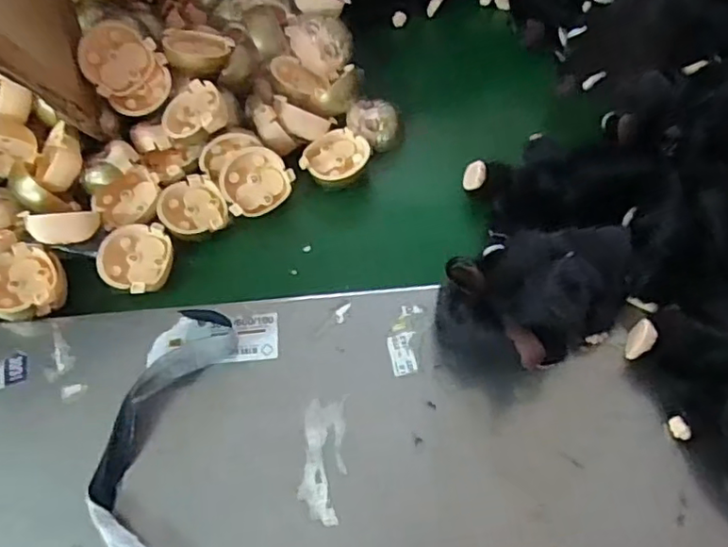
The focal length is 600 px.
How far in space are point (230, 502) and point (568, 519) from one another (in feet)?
0.590

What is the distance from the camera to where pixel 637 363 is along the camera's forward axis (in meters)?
0.350

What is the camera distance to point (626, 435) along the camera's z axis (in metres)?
0.335

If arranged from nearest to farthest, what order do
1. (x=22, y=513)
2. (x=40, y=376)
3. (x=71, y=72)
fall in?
1. (x=22, y=513)
2. (x=40, y=376)
3. (x=71, y=72)

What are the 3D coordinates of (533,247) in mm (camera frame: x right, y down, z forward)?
(101, -15, 357)

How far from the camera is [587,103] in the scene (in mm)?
464

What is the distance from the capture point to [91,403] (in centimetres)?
35.4

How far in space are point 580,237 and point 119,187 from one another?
323 mm

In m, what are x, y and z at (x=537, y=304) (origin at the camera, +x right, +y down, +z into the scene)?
(0.095, 0.017, 0.326)

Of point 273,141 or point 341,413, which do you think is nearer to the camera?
point 341,413

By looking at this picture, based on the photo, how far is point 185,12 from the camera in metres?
0.503

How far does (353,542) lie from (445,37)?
1.484 feet

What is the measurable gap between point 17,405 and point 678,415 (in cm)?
38.2

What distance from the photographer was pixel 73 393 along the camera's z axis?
0.357 m

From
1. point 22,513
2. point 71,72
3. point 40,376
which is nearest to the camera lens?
point 22,513

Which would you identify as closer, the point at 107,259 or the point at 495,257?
the point at 495,257

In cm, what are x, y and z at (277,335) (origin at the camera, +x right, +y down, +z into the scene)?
(-5.4, 3.8, 37.3)

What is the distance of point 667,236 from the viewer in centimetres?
34.5

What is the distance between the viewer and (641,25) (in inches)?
16.84

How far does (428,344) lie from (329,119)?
204 mm

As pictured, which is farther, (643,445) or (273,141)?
(273,141)

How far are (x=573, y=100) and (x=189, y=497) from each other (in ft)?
1.289

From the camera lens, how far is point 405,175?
0.469 meters
